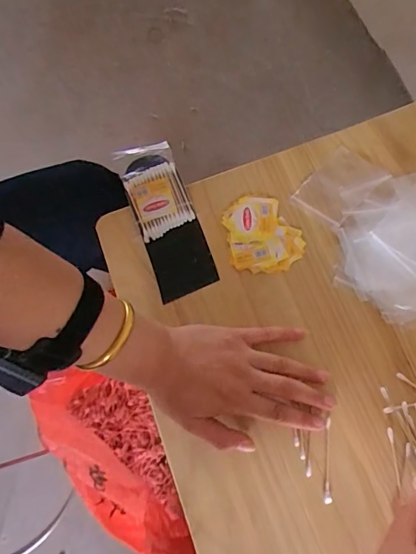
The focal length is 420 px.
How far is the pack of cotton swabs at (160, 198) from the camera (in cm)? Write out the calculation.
Edge pixels: (129, 148), (161, 238)
Real span ≈ 10.7 cm
Span in the image = √((161 - 129)² + (238 - 148)²) = 96 px
Distance from the camera = focal length · real span / span in the image = 420 · 10.7 / 96 = 46.8 cm
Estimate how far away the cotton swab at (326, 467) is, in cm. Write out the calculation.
Edge pixels: (328, 419), (327, 505)
Real span ≈ 7.8 cm
Span in the image = √((328 - 327)² + (505 - 419)²) = 86 px
Distance from the camera = focal length · real span / span in the image = 420 · 7.8 / 86 = 38.1 cm
